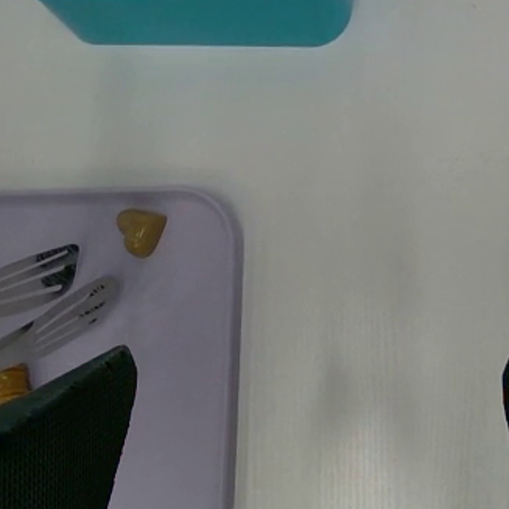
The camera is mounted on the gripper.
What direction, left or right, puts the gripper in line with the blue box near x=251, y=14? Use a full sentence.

To grasp the blue box near x=251, y=14, the jaws have to slide left.

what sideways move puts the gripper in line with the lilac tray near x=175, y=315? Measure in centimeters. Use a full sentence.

The left/right gap between the gripper fingers and the lilac tray near x=175, y=315 measures 8.5 centimeters to the left.

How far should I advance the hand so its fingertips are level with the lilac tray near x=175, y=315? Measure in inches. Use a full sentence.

For the fingertips to be even with the lilac tray near x=175, y=315, the arm must advance 5.2 inches.

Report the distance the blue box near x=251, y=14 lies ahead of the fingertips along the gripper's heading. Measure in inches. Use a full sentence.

Measured along the approach axis, the fingertips are short of the blue box near x=251, y=14 by 9.6 inches.

